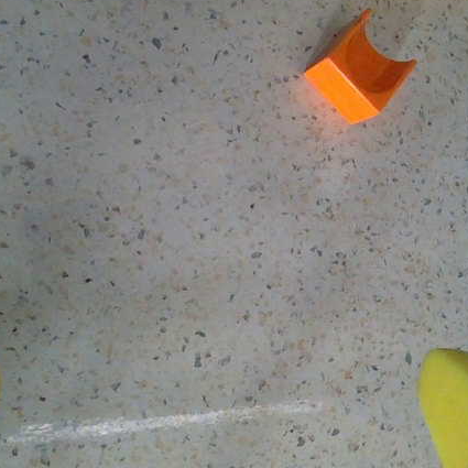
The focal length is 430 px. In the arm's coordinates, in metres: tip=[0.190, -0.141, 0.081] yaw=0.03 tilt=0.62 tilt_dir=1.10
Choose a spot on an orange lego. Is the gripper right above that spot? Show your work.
Orange lego: pixel (356, 77)
Spot straight below the gripper: (145, 314)
Error right in the image ≈ 0.082 m
Error up in the image ≈ 0.094 m
Image right, in the arm's axes = (cos(yaw), sin(yaw)) = (cos(0.03), sin(0.03)) = (1.000, 0.030)
Image up, in the arm's axes = (-sin(yaw), cos(yaw)) = (-0.030, 1.000)
Move = error right · image right + error up · image up = 0.082 · (1.000, 0.030) + 0.094 · (-0.030, 1.000) = (0.079, 0.096) m
Target = tip + move = (0.190, -0.141) + (0.079, 0.096) = (0.269, -0.045) m
Distance to move = √(0.079² + 0.096²) = 0.124 m
Lined up (within 0.02 m)? 0.124 ≥ 0.02, so no
